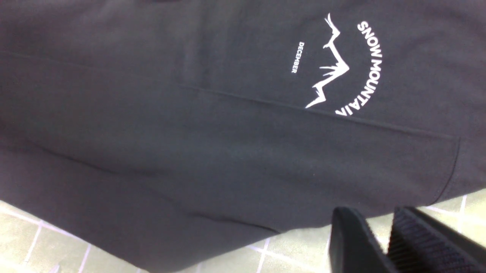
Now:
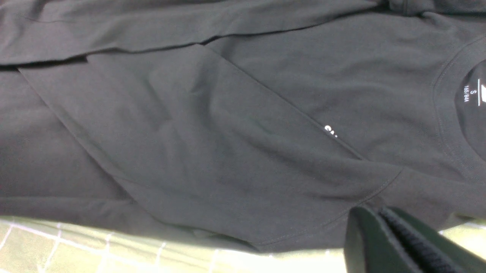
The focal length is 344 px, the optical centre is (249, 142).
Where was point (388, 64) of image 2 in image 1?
out of view
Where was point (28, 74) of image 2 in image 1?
out of view
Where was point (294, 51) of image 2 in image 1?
out of view
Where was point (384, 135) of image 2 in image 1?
[429, 37]
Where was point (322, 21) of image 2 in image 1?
out of view
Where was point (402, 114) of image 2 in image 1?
[452, 12]
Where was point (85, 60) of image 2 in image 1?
out of view
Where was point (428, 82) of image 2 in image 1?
out of view
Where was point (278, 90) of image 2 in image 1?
out of view
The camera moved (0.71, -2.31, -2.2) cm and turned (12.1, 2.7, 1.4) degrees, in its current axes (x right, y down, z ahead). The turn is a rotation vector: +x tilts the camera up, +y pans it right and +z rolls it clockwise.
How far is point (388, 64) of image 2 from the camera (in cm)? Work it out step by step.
Match in image 1: out of view, so can't triangulate
Estimated depth ≈ 38.0 cm
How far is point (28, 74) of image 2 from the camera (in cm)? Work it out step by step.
Match in image 1: out of view, so can't triangulate
Estimated depth ≈ 40.0 cm
